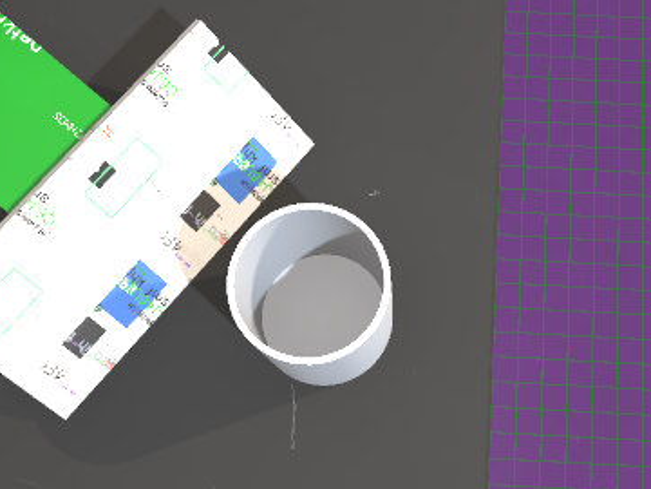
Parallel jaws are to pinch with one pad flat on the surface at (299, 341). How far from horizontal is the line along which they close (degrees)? about 90 degrees
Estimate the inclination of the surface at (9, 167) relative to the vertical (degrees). about 90 degrees
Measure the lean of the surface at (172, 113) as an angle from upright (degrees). about 47 degrees
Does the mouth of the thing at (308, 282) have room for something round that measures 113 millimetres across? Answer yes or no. no
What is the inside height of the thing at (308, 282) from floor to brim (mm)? about 85 millimetres
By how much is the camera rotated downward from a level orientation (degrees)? about 77 degrees
